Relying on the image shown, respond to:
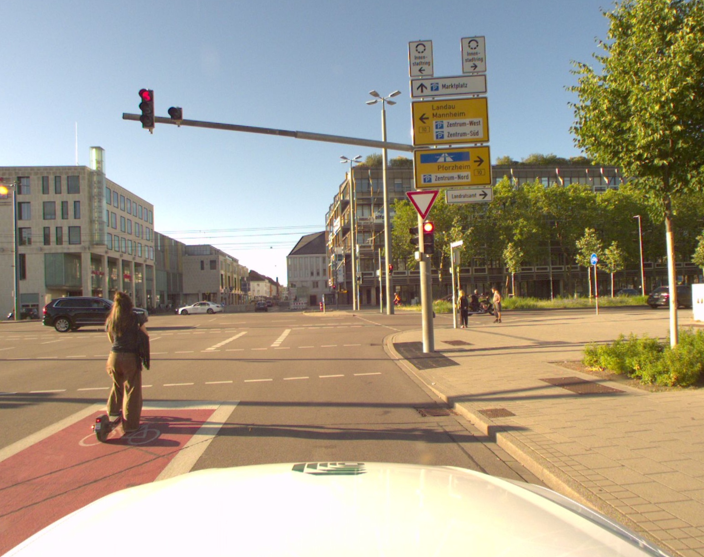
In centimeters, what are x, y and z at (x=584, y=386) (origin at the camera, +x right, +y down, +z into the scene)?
(332, 155, 657)

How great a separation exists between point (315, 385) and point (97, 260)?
7347 cm

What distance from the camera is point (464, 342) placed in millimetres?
13191

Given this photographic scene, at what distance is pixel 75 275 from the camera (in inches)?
2446

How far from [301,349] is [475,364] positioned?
16.5 ft

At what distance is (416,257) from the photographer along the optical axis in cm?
6310

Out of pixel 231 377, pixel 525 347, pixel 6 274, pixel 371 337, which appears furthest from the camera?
pixel 6 274

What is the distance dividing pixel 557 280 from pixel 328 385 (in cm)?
7308

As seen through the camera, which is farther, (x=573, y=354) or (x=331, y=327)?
(x=331, y=327)

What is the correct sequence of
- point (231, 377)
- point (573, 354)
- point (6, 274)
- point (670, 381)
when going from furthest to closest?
point (6, 274) > point (573, 354) > point (231, 377) > point (670, 381)

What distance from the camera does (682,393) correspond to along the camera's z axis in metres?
5.94

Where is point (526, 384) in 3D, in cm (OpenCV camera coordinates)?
(269, 163, 705)

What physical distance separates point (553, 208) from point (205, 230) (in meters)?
44.2

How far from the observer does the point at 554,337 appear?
528 inches

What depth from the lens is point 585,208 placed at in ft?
201

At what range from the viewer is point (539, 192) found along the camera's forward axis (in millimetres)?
57092

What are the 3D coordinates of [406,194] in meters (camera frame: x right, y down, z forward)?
(1.35, -2.09, 11.52)

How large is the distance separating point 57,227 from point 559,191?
70506 mm

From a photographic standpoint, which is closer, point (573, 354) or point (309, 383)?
point (309, 383)

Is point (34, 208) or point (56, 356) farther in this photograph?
point (34, 208)

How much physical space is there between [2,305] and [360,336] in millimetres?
63451

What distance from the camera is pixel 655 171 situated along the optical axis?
7.70 metres

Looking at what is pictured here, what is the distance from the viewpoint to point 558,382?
704 cm
